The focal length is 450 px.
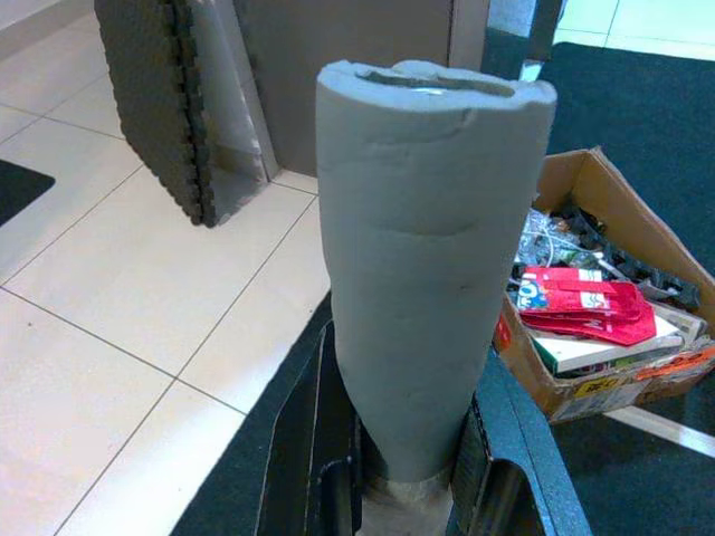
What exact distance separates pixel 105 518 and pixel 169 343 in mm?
327

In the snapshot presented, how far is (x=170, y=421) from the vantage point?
2.810 feet

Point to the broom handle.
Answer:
(416, 257)

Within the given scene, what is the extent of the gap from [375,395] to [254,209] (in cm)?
114.8

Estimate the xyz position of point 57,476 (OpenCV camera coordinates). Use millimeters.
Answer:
(-541, 384, 814)

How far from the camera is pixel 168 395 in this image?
2.910 feet

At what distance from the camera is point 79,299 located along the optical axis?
40.96 inches

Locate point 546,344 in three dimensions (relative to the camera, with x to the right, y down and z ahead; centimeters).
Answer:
(29.8, 12.7, 70.7)

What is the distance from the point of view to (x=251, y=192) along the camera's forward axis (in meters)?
1.207

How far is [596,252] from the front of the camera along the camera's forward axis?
0.876 m

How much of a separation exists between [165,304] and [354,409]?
1.041 m

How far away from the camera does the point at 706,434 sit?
75.3 cm

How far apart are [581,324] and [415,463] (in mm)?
736

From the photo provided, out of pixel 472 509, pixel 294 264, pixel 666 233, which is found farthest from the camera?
pixel 294 264

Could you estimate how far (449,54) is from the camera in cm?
80.7

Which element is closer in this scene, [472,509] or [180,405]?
[472,509]

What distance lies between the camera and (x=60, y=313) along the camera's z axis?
1.024 metres

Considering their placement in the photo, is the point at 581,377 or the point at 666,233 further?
the point at 666,233
